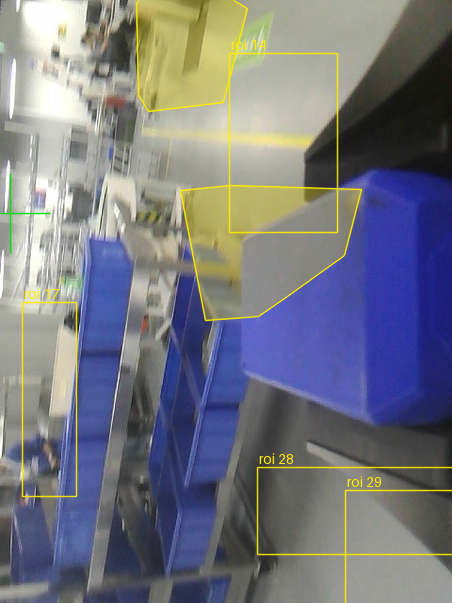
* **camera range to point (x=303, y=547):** 7 feet
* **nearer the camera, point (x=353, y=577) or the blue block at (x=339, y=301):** The blue block at (x=339, y=301)
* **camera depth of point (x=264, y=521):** 8 feet
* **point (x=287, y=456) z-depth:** 7 feet
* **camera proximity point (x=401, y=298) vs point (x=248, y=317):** Point (x=401, y=298)
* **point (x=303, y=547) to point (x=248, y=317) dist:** 7 feet
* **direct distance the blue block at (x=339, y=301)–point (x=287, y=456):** 8 feet
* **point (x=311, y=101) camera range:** 8 feet
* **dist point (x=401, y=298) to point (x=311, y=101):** 9 feet
